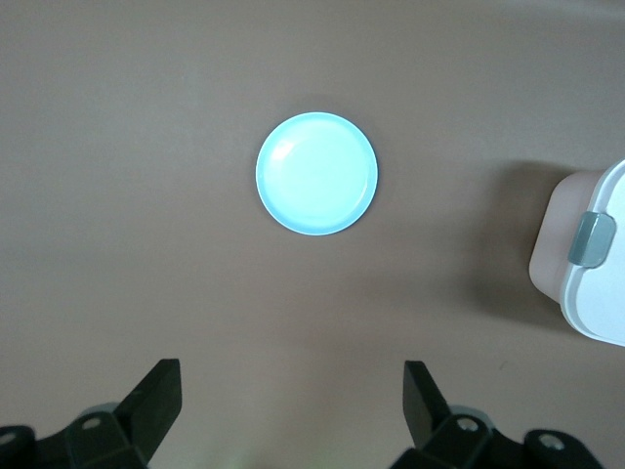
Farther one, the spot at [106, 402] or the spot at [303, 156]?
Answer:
spot at [106, 402]
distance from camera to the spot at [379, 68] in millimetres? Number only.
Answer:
565
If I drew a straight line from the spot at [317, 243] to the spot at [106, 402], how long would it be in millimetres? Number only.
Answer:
475
